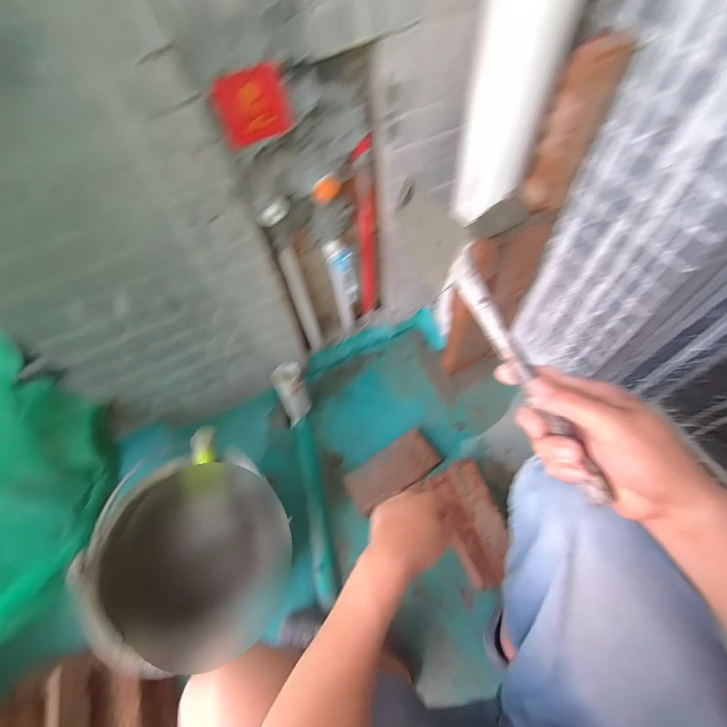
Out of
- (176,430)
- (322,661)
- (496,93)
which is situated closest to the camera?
(322,661)

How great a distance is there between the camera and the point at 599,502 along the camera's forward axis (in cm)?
27.6

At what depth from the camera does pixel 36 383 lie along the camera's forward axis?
2.192ft

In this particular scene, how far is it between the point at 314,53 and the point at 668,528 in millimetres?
606

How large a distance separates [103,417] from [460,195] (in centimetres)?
79.1

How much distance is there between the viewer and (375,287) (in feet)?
3.027

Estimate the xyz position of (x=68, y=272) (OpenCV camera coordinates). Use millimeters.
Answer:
(-418, -128, 519)

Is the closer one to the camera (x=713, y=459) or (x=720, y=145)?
(x=720, y=145)

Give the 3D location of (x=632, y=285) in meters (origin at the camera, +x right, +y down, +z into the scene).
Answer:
(0.427, -0.124, 0.583)

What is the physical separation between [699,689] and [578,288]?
0.575m

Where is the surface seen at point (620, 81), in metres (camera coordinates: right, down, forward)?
(0.327, -0.358, 0.469)

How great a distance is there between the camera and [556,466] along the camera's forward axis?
289 millimetres

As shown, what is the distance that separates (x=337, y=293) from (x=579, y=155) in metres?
0.506

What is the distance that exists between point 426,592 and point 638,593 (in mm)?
488

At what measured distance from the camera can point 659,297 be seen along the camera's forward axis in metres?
0.560

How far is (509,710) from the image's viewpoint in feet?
1.382

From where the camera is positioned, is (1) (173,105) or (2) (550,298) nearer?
(1) (173,105)

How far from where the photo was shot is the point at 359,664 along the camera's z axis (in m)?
0.310

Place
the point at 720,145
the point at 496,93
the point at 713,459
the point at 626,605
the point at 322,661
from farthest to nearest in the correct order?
the point at 713,459 → the point at 496,93 → the point at 720,145 → the point at 626,605 → the point at 322,661

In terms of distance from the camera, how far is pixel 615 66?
1.498ft

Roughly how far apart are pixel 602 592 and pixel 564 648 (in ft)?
0.246

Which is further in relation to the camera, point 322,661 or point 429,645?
point 429,645

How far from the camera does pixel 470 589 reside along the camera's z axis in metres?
0.746
